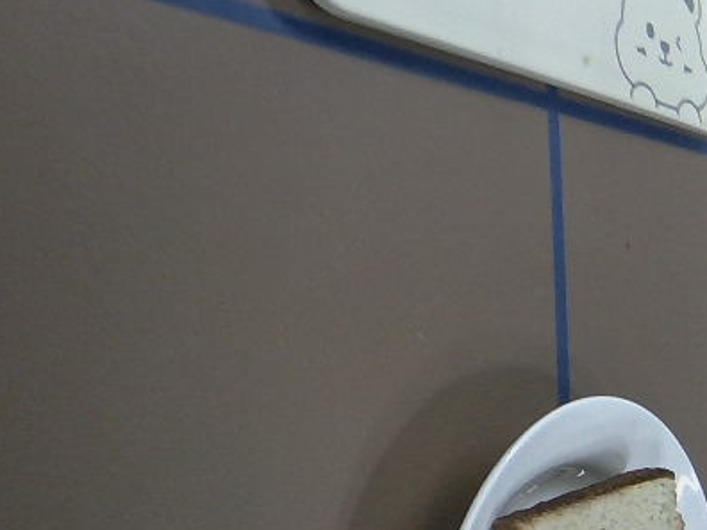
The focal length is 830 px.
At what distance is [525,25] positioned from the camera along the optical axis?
1.384 ft

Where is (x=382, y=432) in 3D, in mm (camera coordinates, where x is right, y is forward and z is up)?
(12, 335, -68)

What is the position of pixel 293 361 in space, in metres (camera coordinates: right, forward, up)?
(-0.022, 0.309, -0.036)

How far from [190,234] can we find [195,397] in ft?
0.181

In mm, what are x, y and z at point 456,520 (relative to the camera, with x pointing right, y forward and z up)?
(44, 359, -110)

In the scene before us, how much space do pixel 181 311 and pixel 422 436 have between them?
124 mm

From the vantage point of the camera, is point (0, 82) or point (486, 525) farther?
point (486, 525)

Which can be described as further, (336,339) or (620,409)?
(620,409)

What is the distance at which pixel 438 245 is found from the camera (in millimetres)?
367

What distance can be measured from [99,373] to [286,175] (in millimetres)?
103

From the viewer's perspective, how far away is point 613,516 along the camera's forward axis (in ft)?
1.166

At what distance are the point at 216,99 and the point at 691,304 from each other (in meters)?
0.349

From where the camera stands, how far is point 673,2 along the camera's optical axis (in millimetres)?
531

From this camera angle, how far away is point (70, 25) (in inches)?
10.36

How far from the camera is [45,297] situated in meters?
0.250

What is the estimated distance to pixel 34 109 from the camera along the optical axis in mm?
253

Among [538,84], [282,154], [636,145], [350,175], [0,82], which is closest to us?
[0,82]

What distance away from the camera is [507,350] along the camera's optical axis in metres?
0.393

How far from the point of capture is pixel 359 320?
333 millimetres

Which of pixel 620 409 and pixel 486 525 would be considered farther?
pixel 620 409

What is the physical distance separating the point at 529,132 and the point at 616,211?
0.085m

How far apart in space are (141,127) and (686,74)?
0.386 meters

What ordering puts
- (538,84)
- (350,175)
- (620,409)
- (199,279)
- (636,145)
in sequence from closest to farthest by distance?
(199,279) < (350,175) < (620,409) < (538,84) < (636,145)
